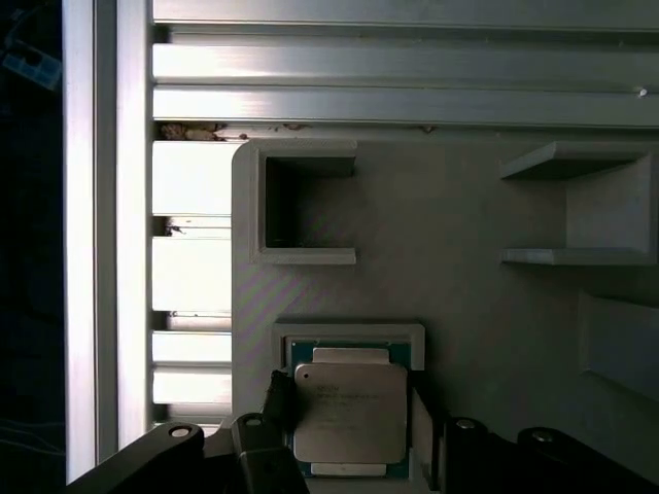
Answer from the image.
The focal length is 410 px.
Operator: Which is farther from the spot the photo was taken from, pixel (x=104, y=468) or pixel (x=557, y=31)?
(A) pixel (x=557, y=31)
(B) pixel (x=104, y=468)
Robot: (A)
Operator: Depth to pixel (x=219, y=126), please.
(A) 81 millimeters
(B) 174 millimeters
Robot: (B)
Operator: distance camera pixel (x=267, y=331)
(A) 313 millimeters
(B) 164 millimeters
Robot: (B)
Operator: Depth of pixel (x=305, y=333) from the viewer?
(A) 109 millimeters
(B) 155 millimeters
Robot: (B)
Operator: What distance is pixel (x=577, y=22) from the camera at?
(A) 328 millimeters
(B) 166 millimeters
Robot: (B)
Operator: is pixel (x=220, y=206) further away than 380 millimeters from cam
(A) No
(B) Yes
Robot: (A)
